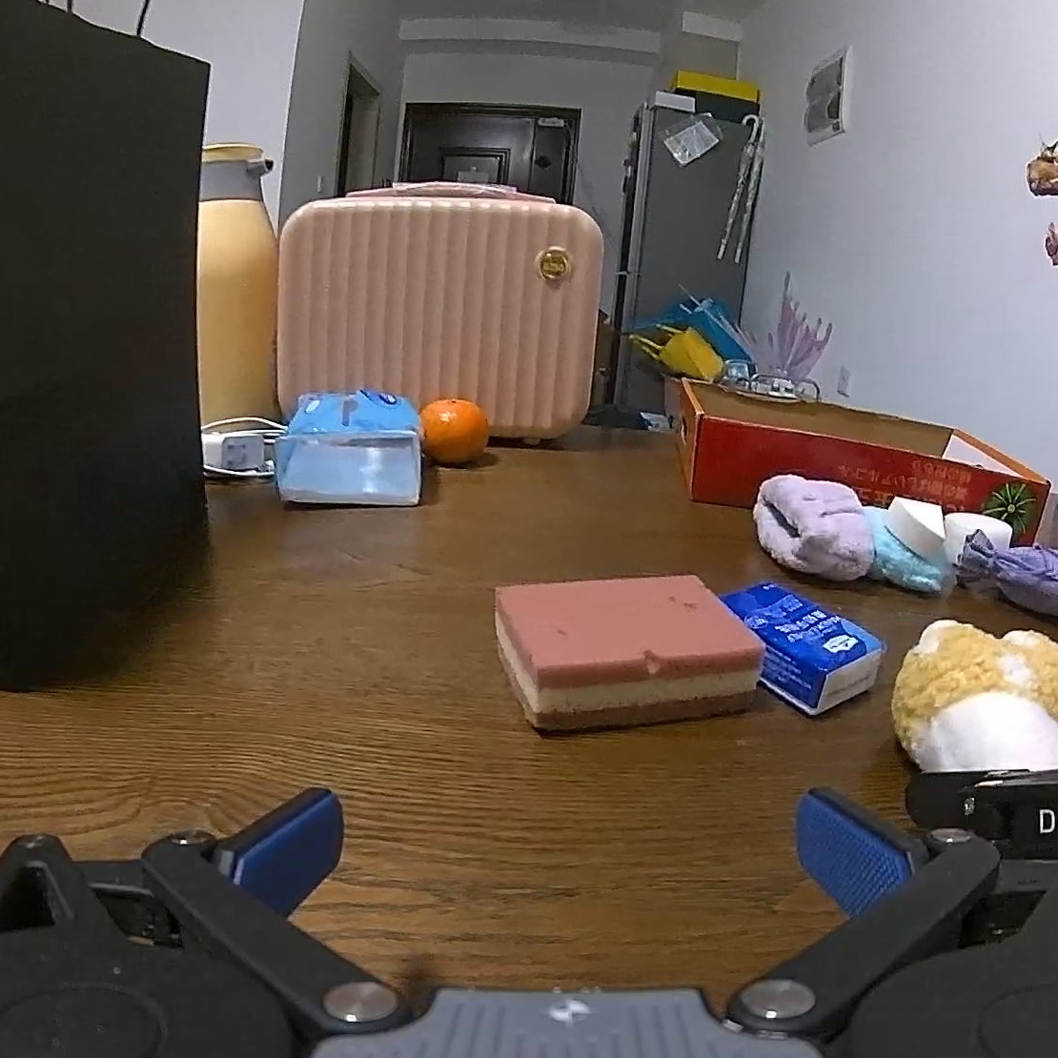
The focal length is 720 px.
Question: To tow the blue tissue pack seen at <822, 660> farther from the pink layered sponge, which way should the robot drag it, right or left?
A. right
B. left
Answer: A

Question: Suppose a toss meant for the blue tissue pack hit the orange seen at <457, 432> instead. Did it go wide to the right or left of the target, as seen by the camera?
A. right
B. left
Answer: B

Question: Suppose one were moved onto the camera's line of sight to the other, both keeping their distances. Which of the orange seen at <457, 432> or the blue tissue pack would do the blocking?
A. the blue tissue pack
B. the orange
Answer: A

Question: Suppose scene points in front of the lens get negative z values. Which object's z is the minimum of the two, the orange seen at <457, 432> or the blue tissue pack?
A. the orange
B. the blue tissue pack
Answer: A

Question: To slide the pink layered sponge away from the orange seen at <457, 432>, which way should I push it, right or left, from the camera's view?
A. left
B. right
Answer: B

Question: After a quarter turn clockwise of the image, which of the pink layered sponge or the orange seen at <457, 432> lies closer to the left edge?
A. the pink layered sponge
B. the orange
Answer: A

